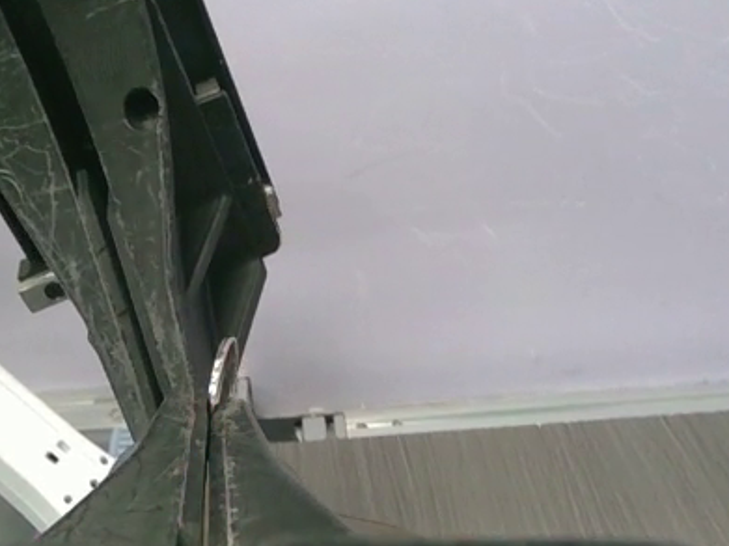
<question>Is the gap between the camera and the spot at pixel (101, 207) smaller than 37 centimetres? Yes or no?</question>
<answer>yes</answer>
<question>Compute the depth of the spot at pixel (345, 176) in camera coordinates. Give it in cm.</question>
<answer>68.8</answer>
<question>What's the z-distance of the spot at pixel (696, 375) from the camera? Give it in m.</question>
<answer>0.836</answer>
